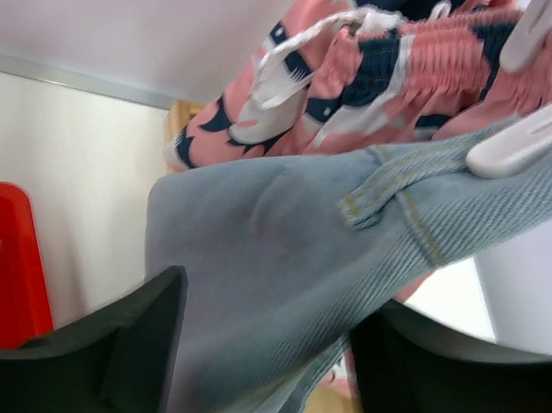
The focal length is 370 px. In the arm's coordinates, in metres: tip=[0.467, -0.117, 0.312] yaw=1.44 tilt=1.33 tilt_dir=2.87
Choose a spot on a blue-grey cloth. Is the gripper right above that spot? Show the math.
Blue-grey cloth: at (278, 256)
Spot straight below the gripper: (256, 274)
Offset right in the image ≈ -0.002 m
Offset up in the image ≈ 0.002 m
Image right, in the arm's axes = (cos(yaw), sin(yaw)) = (cos(1.44), sin(1.44)) = (0.130, 0.991)
Image up, in the arm's axes = (-sin(yaw), cos(yaw)) = (-0.991, 0.130)
Move = offset right × image right + offset up × image up = -0.002 × (0.130, 0.991) + 0.002 × (-0.991, 0.130) = (-0.002, -0.002) m
New position = tip + move = (0.467, -0.117) + (-0.002, -0.002) = (0.465, -0.119) m
Length of the move = √((-0.002)² + (-0.002)²) = 0.003 m
Lined up (within 0.02 m)? 0.003 < 0.02, so yes
